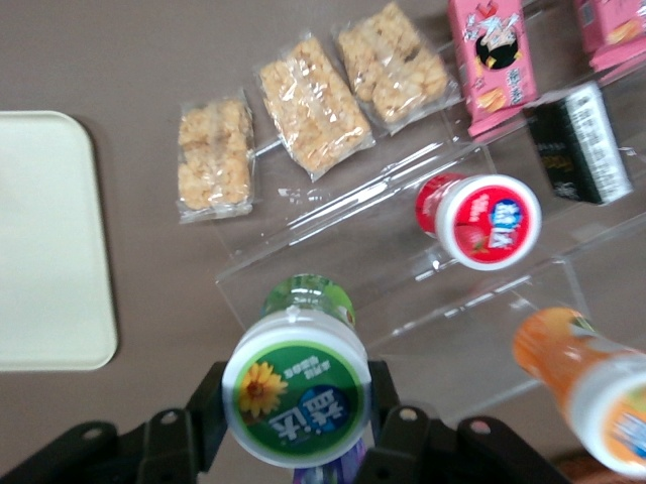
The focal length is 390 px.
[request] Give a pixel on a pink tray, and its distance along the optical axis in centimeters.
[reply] I'd need a view that shows the pink tray, and this one doesn't.
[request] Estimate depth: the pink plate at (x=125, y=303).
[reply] I can't spot any pink plate.
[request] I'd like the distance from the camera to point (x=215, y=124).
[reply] 34.3 cm from the camera.
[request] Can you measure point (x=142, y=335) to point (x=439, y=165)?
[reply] About 35.6 cm, straight-line.
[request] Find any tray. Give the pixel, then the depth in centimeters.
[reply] (x=45, y=242), 39.6 cm
